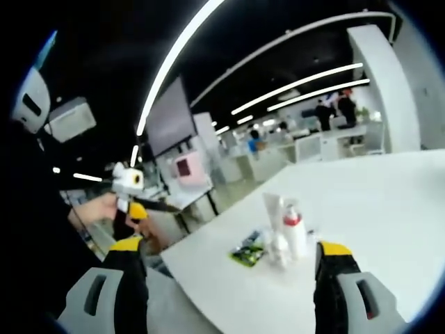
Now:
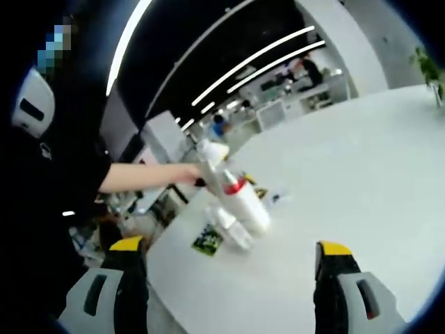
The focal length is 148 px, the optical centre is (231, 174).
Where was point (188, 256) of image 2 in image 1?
[223, 263]
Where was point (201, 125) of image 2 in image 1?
[234, 134]
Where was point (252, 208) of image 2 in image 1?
[299, 238]
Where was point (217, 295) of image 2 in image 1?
[254, 300]
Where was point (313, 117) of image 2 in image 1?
[347, 164]
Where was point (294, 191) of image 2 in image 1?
[326, 230]
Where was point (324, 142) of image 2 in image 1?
[355, 193]
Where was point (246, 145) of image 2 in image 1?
[283, 172]
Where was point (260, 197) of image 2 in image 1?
hidden
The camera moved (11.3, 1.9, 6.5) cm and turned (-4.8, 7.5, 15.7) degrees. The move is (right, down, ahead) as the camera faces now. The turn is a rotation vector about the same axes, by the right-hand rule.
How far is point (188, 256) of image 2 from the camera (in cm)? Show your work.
Same point in image 1: (223, 263)
Lens distortion: too large to triangulate
Estimated depth ≈ 35.2 cm
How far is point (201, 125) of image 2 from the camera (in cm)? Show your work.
Same point in image 1: (234, 134)
Lens distortion: small
Without the rotation = (234, 134) rotated by (4.8, -7.5, -15.7) degrees = (201, 123)
Shift in y = 123 − 125 = -2 px, too small to triangulate
Estimated depth ≈ 506.4 cm
